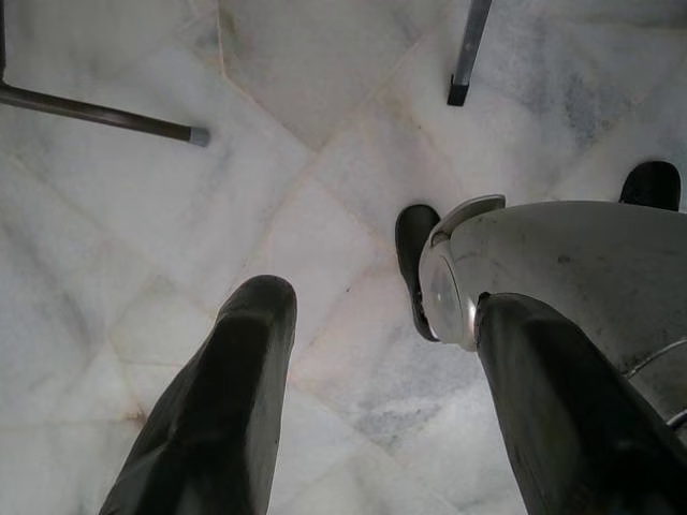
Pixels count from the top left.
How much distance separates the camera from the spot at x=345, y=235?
The depth is 625 mm.
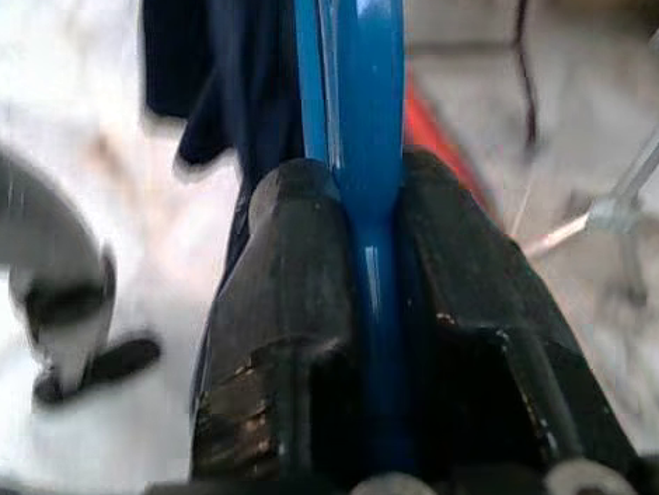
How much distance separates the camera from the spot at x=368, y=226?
The depth is 76 mm.
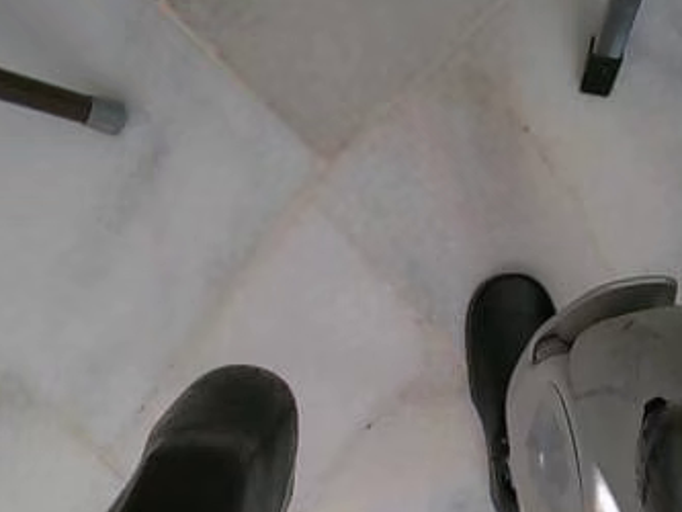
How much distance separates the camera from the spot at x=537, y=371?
The depth is 327 mm.
